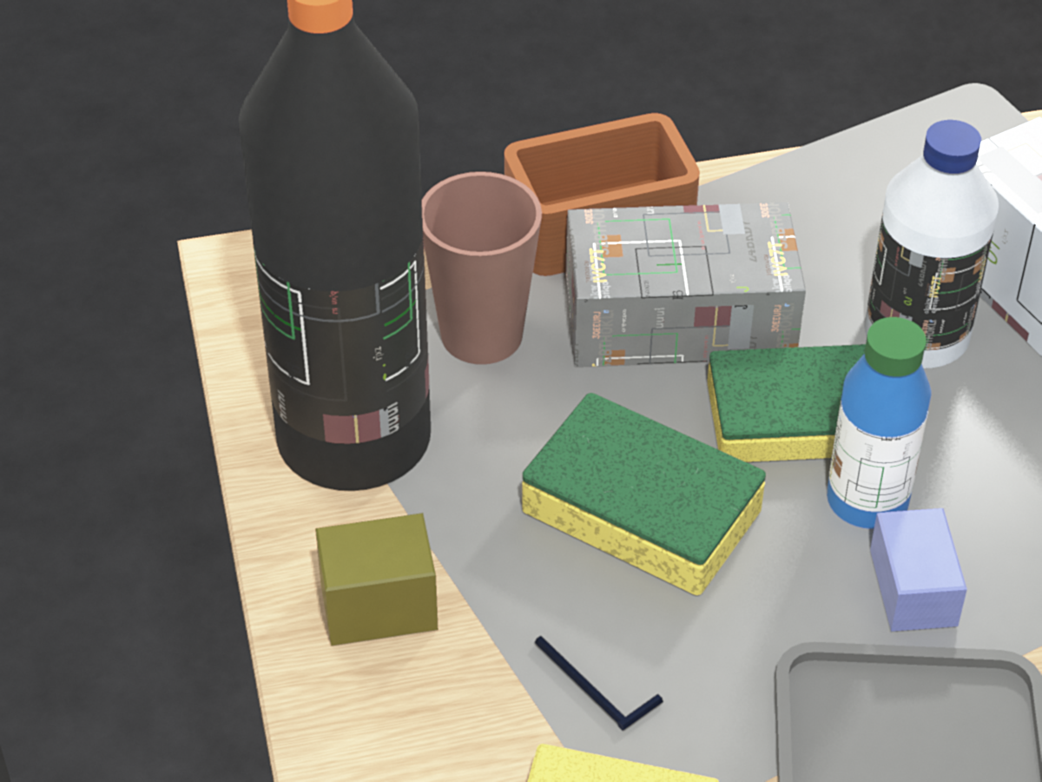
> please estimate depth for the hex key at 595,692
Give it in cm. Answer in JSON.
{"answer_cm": 114.0}
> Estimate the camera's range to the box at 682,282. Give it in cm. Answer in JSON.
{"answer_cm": 126.9}
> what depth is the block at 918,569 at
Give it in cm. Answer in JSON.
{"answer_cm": 115.8}
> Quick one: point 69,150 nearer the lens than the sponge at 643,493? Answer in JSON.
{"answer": false}
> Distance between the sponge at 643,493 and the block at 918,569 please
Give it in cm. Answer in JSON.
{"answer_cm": 15.0}
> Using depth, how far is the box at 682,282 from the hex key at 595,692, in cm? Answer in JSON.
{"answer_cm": 25.7}
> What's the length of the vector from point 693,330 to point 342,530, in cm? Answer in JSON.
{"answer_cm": 25.4}
